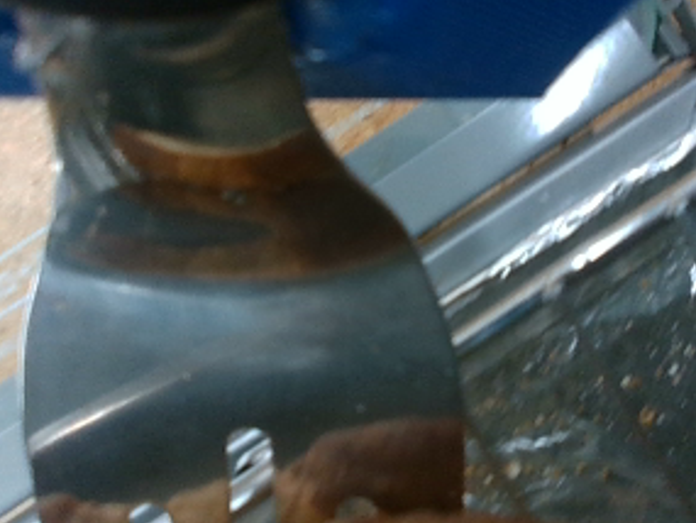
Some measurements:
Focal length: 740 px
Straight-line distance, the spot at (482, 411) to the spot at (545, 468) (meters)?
About 0.019 meters.
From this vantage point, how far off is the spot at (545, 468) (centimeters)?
About 16.2 centimeters.
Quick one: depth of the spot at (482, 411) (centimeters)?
About 16.0 centimeters.
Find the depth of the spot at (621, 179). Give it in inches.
About 5.5 inches.
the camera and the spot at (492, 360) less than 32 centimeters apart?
Yep.
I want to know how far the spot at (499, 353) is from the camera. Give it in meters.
About 0.157 meters.
